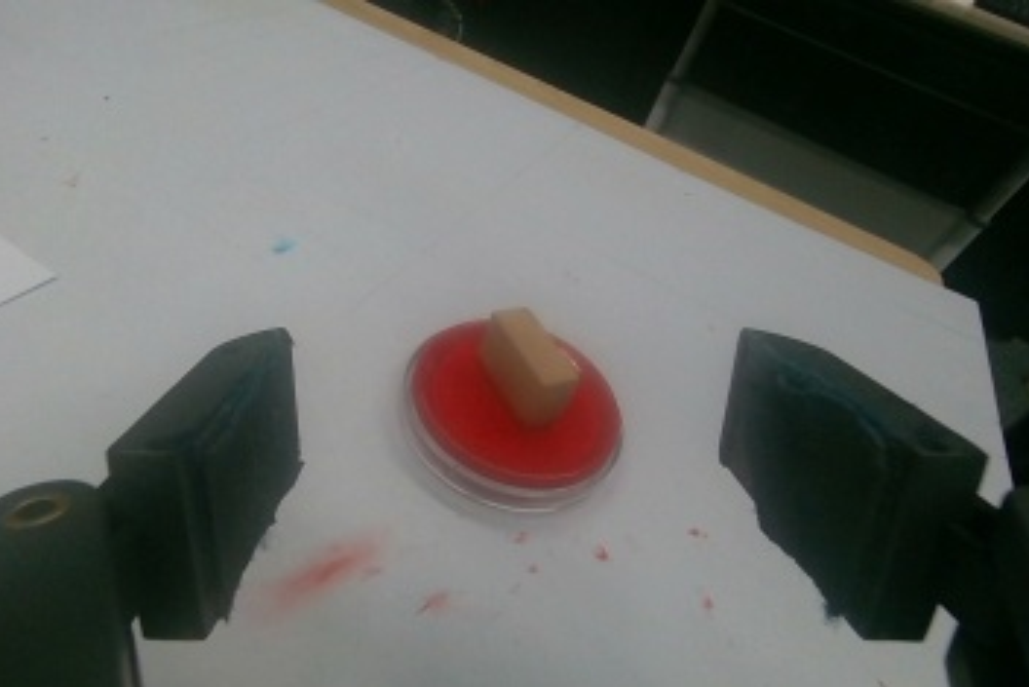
what's the real distance the small tan wooden block seen at (533,372) to the red ink dish seen at (527,469)
Report lengths in mm. Answer in JSON.
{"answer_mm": 31}

length the small tan wooden block seen at (533,372) please
Report lengths in mm. Answer in JSON.
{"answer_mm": 39}

How wide does the small tan wooden block seen at (533,372) measure? Report lengths in mm. Answer in JSON.
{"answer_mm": 25}

what depth is the red ink dish seen at (527,469) at
Report lengths in mm. Answer in JSON.
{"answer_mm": 204}

Give me the depth of the small tan wooden block seen at (533,372). Report lengths in mm. Answer in JSON.
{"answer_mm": 206}

